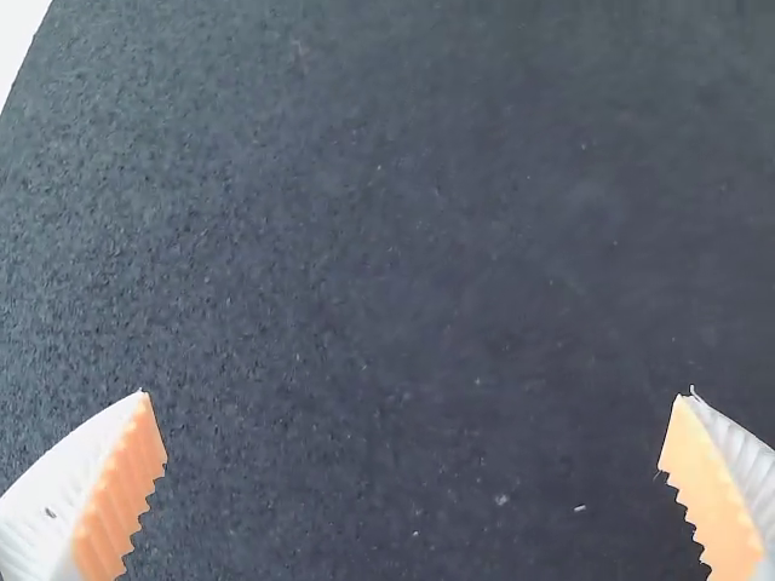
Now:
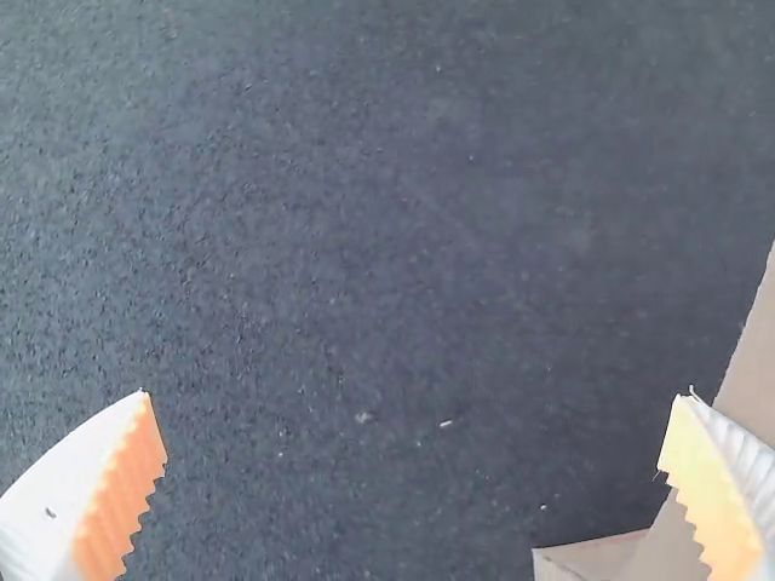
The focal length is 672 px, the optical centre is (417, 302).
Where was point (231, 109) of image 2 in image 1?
[373, 166]
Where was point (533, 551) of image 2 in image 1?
out of view
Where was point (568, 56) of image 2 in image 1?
[700, 149]
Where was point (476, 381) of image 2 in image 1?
[610, 467]
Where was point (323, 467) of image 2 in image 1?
[458, 545]
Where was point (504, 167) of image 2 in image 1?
[644, 258]
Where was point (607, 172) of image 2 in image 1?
[732, 269]
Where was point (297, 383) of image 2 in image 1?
[438, 460]
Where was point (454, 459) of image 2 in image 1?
[584, 539]
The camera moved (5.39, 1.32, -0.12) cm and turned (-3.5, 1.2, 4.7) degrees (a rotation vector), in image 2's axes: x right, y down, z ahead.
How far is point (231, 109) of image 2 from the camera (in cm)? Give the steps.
Match in image 1: (373, 166)
Lens distortion: too large to triangulate
Depth: about 28.3 cm
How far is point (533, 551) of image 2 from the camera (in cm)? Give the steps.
Match in image 1: out of view, so can't triangulate
Depth: about 24.4 cm
